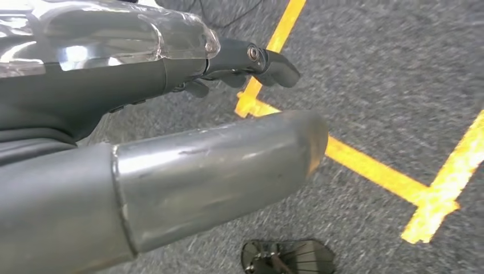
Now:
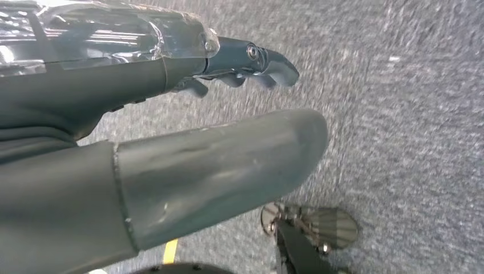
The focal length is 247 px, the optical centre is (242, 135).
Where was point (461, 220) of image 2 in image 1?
out of view
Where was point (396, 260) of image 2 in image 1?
out of view
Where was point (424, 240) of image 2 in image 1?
out of view
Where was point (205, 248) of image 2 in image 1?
out of view
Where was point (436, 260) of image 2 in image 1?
out of view
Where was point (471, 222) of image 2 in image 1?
out of view
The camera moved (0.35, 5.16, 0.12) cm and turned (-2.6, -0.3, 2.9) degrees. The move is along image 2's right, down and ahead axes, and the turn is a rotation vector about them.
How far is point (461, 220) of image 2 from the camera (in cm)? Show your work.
Match in image 1: out of view, so can't triangulate
Depth ≈ 37.5 cm
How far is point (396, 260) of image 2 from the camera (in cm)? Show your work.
Match in image 1: out of view, so can't triangulate
Depth ≈ 40.7 cm
